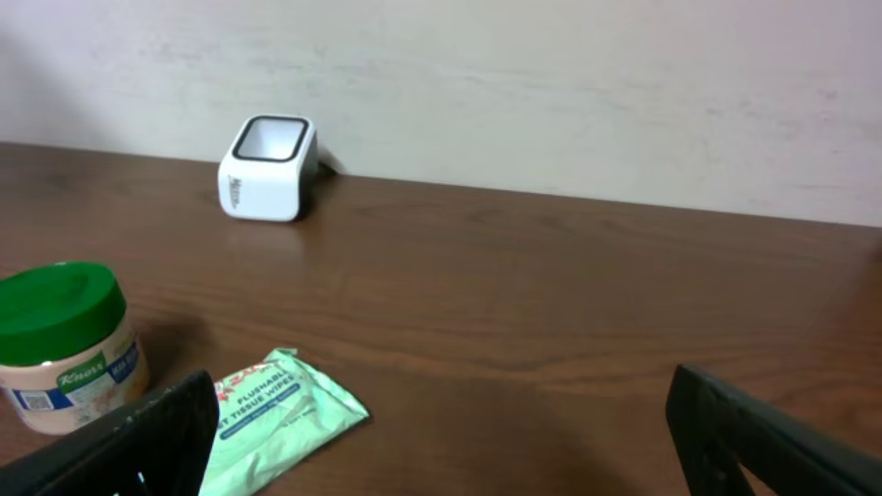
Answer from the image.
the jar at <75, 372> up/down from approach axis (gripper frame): 87mm down
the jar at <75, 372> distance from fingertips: 239mm
